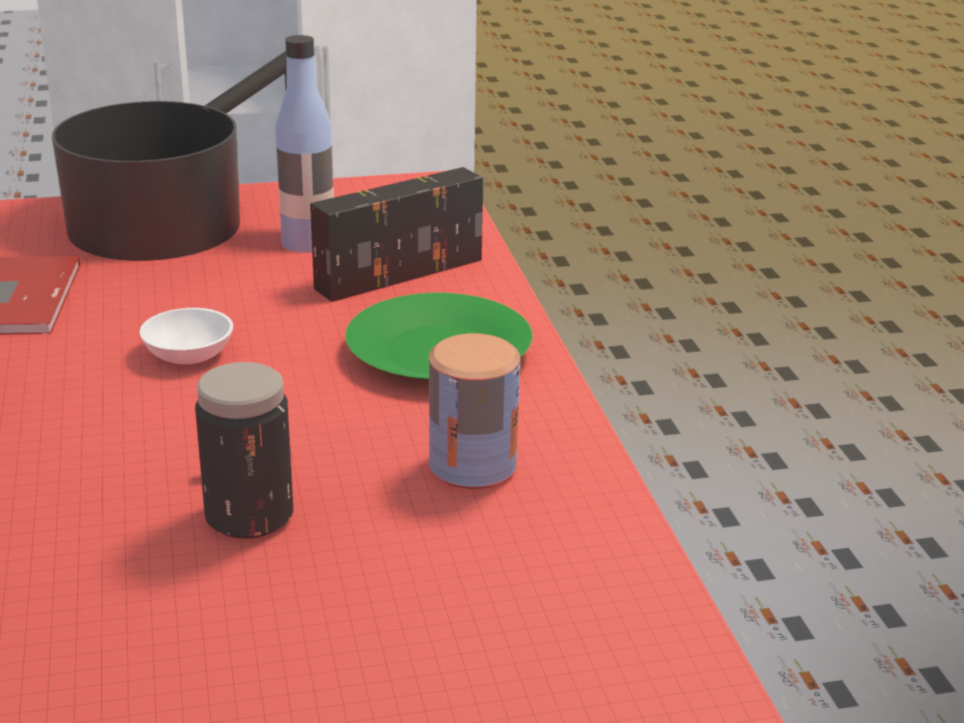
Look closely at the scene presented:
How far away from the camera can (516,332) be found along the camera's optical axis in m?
1.425

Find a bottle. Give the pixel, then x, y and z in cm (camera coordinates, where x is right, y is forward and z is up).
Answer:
(302, 146), at (-19.1, 156.2, 22.8)

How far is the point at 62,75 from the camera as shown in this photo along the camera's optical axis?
9.446 feet

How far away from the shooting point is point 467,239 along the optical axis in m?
1.584

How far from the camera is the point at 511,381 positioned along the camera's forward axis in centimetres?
117.6

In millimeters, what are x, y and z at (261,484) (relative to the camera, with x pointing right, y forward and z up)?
(-168, 1119, -93)

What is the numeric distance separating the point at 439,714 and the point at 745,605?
1.571 meters

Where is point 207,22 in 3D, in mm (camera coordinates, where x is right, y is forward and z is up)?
(-600, 3212, 742)

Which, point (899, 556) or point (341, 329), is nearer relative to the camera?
point (341, 329)

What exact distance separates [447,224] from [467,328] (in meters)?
0.154

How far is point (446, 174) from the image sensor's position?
1567 mm

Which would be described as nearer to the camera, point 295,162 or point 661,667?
point 661,667

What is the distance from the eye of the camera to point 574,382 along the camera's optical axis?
137.2 cm

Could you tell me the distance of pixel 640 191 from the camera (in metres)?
4.088

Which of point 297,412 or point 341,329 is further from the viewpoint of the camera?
point 341,329

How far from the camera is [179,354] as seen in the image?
4.466 feet

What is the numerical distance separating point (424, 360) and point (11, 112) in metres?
3.569

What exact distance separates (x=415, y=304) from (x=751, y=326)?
2015mm

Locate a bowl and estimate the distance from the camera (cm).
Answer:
(186, 334), 143.0 cm
